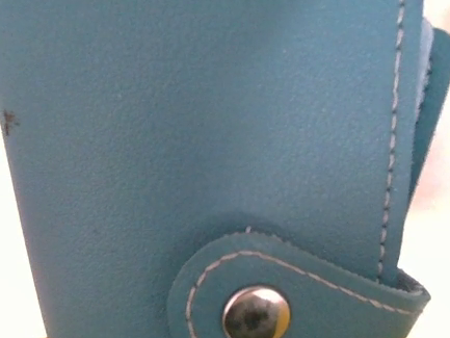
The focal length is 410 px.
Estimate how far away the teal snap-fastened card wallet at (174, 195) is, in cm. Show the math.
Actual size ~ 5.6 cm
Endpoints: (16, 195), (411, 195)
Size in pixels = 411 - 16 = 395 px
Distance from the camera = focal length * actual size / size in pixels = 410 * 5.6 / 395 = 5.8 cm
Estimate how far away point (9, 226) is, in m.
0.138
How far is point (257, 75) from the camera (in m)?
0.053
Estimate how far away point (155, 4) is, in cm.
4.9
